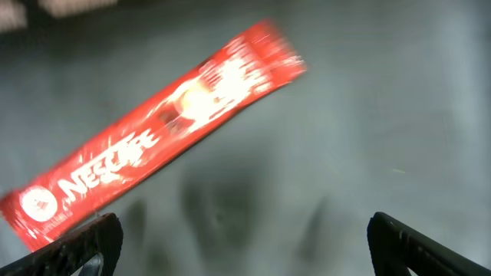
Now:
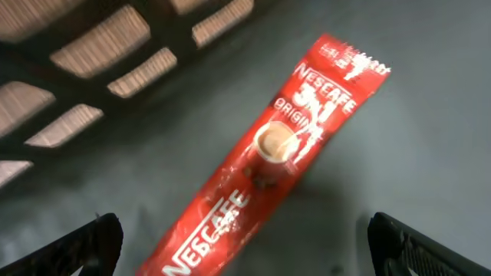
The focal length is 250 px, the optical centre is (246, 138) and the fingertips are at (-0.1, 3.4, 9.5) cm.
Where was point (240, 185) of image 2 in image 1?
[153, 127]
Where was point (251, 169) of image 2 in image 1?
[167, 116]
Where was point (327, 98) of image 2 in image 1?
[249, 75]
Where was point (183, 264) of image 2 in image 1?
[82, 182]
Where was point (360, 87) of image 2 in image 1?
[278, 74]
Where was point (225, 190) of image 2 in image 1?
[138, 128]
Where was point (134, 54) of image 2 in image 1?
out of view
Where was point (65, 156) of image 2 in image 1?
out of view
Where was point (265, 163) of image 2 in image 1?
[178, 115]
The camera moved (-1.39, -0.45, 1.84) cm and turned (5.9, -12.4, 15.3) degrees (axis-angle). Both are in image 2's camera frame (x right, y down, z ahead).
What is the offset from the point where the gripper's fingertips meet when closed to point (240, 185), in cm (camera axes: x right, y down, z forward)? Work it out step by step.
Match in image 1: (153, 127)
Lens distortion: small
Without the rotation = (153, 127) rotated by (-5.9, 12.4, -15.3) degrees = (214, 169)
Shift in x = 214 - 240 = -26 px
Pixels from centre = 214 - 246 = -32 px
Depth = (focal length · move right - pixels from centre · move ahead) / shift = (250 · (-1.39) - (-32) · 1.84) / (-26) = (-347.5 - (-58.88)) / (-26) = -288.62 / (-26) = 11.1 cm
Right of the camera = (x - centre x) · depth / focal length = (240 - 246) · 11.1 / 250 = -0.3 cm
Down from the camera = (y - centre y) · depth / focal length = (185 - 138) · 11.1 / 250 = 2.1 cm
From the fingertips = (right, down, depth) - fingertips = (-0.3, 2.1, 11.1) - (-0.1, 3.4, 9.5) = (-0.2, -1.3, 1.6) cm
Between the fingers? no
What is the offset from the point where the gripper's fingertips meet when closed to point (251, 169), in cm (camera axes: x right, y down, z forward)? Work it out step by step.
Match in image 1: (167, 116)
Lens distortion: small
Without the rotation = (167, 116) rotated by (-5.9, 12.4, -15.3) degrees = (223, 156)
Shift in x = 223 - 251 = -28 px
Pixels from centre = 223 - 246 = -23 px
Depth = (focal length · move right - pixels from centre · move ahead) / shift = (250 · (-1.39) - (-23) · 1.84) / (-28) = (-347.5 - (-42.32)) / (-28) = -305.18 / (-28) = 10.9 cm
Right of the camera = (x - centre x) · depth / focal length = (251 - 246) · 10.9 / 250 = 0.2 cm
Down from the camera = (y - centre y) · depth / focal length = (169 - 138) · 10.9 / 250 = 1.4 cm
From the fingertips = (right, down, depth) - fingertips = (0.2, 1.4, 10.9) - (-0.1, 3.4, 9.5) = (0.3, -2.0, 1.4) cm
Between the fingers? no
